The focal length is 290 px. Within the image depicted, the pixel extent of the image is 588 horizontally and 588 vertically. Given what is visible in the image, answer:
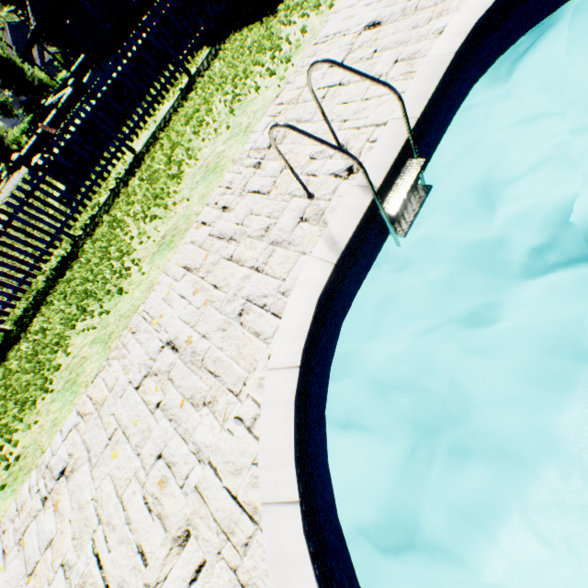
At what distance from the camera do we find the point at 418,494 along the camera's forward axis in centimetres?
371

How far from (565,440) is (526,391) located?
56 centimetres

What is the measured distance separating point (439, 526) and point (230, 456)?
112 inches

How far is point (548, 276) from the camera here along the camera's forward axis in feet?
12.9

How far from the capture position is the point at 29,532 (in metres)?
3.42

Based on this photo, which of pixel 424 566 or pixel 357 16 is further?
pixel 357 16

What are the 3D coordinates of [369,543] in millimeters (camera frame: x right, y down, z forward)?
(679, 2234, 2633)

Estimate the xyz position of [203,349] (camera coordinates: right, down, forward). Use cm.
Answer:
(-97, 60, 316)

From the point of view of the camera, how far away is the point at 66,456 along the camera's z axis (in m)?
3.67

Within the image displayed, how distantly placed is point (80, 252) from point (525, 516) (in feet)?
28.3

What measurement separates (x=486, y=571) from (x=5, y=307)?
9.87 meters

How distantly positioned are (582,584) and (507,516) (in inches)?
26.3

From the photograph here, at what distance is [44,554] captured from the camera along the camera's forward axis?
3.14m

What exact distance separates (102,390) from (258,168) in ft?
11.9

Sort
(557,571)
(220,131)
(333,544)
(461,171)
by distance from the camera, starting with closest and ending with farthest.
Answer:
(333,544) → (557,571) → (461,171) → (220,131)

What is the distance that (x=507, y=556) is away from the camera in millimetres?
3105

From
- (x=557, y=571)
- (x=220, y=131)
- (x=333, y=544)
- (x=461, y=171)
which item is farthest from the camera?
(x=220, y=131)

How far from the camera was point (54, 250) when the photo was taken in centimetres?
789

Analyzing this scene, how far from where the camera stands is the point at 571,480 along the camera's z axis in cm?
309

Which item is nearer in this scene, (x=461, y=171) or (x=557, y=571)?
(x=557, y=571)

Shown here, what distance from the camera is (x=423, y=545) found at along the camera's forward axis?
11.4 feet

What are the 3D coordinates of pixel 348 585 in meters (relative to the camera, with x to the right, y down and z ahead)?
(0.39, 2.07, 2.09)

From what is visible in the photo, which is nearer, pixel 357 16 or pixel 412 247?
pixel 412 247
